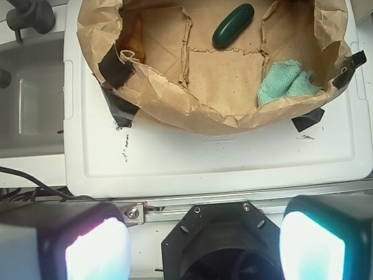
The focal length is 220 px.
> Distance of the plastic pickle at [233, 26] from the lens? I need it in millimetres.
roughly 274 millimetres
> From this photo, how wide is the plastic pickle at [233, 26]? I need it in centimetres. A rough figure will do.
roughly 3 centimetres
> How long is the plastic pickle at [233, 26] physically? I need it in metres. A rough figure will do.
roughly 0.07 metres
